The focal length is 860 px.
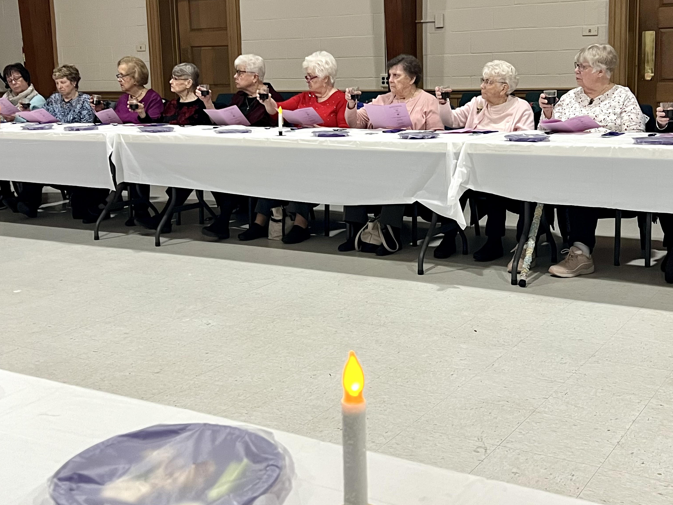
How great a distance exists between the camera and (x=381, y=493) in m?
0.85

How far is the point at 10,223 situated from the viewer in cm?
545

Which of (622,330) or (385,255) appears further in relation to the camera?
(385,255)

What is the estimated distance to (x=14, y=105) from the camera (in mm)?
5854

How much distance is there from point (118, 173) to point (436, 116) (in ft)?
5.60

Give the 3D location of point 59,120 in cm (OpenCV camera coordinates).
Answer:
(-182, -87, 569)

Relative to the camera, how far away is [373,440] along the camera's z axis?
2148 mm

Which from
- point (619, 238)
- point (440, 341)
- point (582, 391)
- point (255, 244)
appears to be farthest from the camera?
point (255, 244)

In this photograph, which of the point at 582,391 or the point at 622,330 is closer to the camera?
the point at 582,391

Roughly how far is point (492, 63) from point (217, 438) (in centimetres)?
362

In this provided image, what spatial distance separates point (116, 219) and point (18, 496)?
15.7ft

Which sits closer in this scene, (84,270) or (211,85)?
(84,270)

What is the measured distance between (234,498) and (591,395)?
5.87 ft

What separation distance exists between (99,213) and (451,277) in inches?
108

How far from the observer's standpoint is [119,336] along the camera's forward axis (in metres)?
3.05

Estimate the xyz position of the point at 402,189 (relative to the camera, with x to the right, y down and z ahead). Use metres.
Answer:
(0.29, -0.27, 3.74)

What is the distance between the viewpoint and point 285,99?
703cm

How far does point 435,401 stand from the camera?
2.39 metres

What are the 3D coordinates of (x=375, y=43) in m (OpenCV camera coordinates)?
(0.32, -1.71, 7.02)

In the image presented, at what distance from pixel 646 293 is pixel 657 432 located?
4.56 feet

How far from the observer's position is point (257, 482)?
84 centimetres

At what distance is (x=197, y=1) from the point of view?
8073mm

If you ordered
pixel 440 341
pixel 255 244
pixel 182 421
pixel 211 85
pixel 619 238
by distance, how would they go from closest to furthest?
pixel 182 421, pixel 440 341, pixel 619 238, pixel 255 244, pixel 211 85
